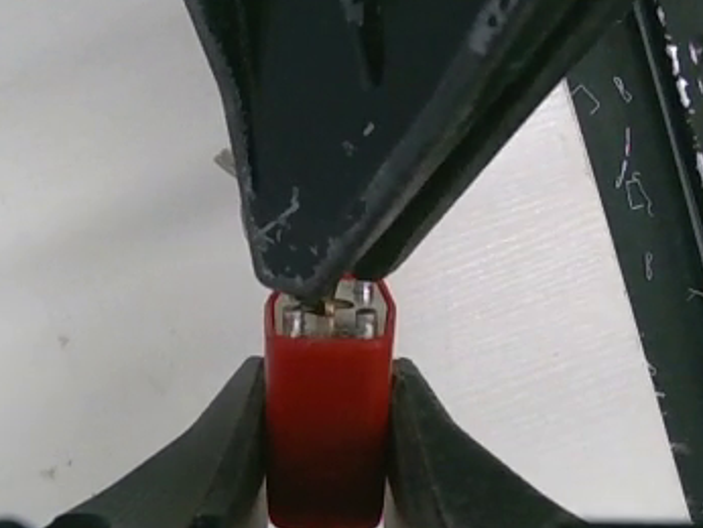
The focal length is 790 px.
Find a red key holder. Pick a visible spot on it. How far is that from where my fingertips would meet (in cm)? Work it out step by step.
Where the fingertips would meet: at (323, 370), depth ≈ 14.9 cm
Red key holder: at (328, 352), depth ≈ 10.8 cm
Ahead = object depth - fingertip depth = 10.8 - 14.9 = -4.1 cm
Right of the fingertips ≈ 0.2 cm
Down from the fingertips ≈ -0.8 cm
Distance = sqrt(ahead^2 + right^2 + down^2) = sqrt((-4.1)^2 + 0.2^2 + (-0.8)^2) = 4.2 cm
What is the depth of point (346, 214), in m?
0.099
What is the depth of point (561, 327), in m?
0.346
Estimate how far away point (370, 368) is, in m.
0.109
